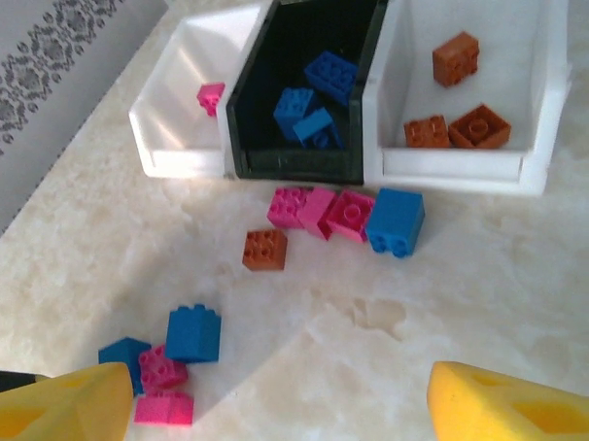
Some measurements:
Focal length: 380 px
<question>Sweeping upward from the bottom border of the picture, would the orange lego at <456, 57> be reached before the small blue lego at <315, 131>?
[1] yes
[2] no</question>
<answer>[2] no</answer>
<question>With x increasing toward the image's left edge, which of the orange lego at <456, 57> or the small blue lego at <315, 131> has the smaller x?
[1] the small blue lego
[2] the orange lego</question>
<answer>[2] the orange lego</answer>
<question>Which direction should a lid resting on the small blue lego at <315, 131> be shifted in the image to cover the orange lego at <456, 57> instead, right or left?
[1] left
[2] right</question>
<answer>[2] right</answer>
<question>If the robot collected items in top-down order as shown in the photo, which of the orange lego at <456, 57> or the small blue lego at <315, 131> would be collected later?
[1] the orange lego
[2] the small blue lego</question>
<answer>[2] the small blue lego</answer>
